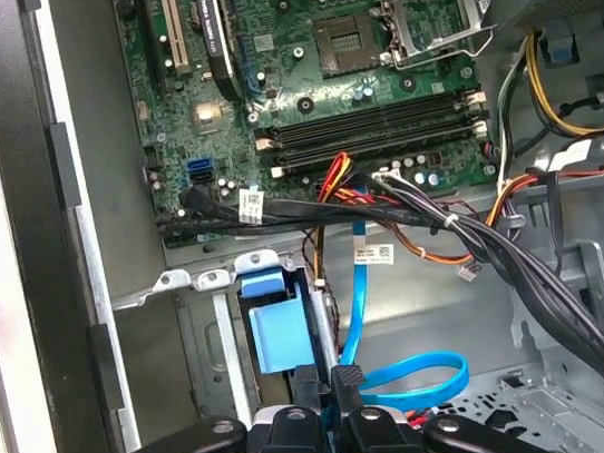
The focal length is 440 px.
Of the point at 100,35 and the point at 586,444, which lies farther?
the point at 100,35

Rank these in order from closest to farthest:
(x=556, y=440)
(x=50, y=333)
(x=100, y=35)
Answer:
(x=50, y=333)
(x=556, y=440)
(x=100, y=35)

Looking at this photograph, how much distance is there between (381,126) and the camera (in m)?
0.305

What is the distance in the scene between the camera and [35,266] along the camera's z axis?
15.5 cm

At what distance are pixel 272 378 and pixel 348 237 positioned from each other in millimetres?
165

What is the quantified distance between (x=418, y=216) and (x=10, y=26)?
0.214 metres

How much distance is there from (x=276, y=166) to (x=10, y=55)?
0.168 meters

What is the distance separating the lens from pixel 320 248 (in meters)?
0.266

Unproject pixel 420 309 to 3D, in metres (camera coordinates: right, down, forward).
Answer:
(0.088, 0.062, 0.331)

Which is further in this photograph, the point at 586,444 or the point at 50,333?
the point at 586,444

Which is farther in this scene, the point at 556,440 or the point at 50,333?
the point at 556,440

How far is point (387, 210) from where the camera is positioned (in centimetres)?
25.7

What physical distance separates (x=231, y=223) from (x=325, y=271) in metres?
0.102

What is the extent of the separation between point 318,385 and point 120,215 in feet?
0.503

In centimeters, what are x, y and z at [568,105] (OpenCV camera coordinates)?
(19.8, -9.0, 32.6)

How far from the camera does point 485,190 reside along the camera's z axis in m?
0.322

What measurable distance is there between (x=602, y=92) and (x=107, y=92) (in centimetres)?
34.7

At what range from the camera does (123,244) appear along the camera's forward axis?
0.236 m

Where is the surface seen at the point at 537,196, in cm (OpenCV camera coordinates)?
(14.3, -1.8, 26.8)

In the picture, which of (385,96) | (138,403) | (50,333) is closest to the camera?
(50,333)

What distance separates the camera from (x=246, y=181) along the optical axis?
31.3 centimetres

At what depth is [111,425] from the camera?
0.159 metres

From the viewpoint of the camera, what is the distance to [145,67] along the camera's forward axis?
0.312m
